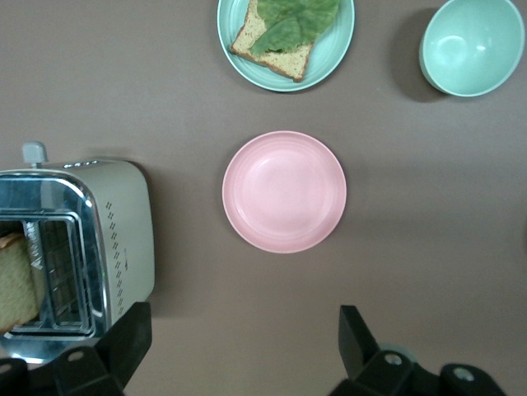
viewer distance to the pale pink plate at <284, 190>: 53.2 cm.
